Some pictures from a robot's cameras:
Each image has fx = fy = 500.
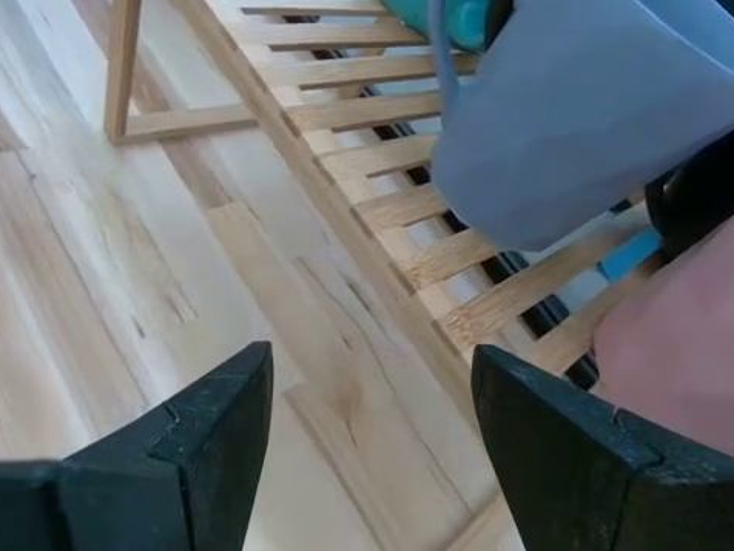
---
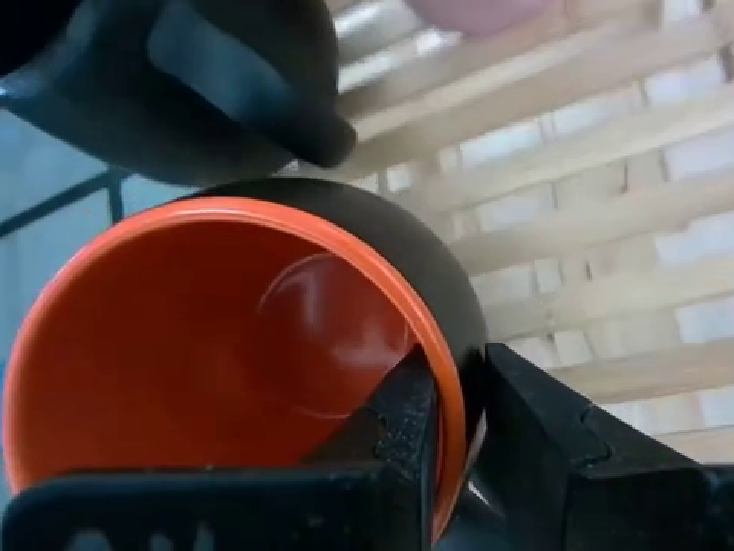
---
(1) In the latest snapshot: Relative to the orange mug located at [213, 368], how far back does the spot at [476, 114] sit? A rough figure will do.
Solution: It's 4 cm deeper.
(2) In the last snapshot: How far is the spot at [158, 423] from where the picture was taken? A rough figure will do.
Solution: It's roughly 13 cm from the lens.
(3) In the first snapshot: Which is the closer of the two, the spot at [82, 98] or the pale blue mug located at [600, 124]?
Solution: Should be the pale blue mug located at [600, 124].
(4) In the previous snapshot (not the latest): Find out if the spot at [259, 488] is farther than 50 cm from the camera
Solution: No
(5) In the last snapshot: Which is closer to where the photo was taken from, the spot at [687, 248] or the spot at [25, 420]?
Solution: The spot at [25, 420] is nearer.
